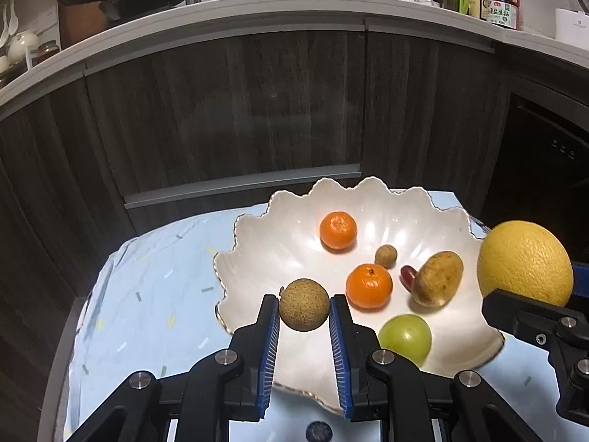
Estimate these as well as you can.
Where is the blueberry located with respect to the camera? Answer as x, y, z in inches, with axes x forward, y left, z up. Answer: (7.3, -0.5, -6.2)
